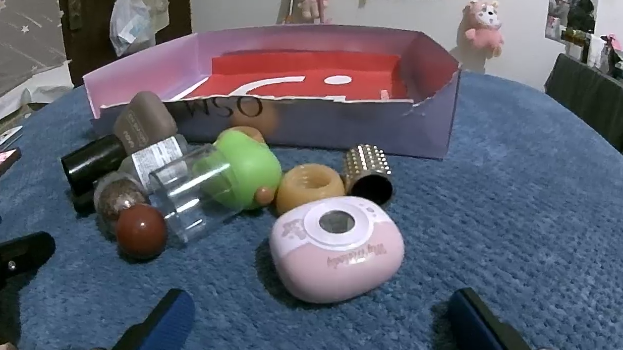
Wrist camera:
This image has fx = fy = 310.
Imagine looking back at the camera from the far side of the scene. Would the brown ball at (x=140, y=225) be on your right or left compared to the studded gold cylinder at (x=364, y=173)?
right
To widen the gap between the brown ball and the studded gold cylinder at (x=364, y=173) by nudging only the studded gold cylinder at (x=364, y=173), which side of the studded gold cylinder at (x=364, y=173) do you touch, right or left, in the camera's view?
left
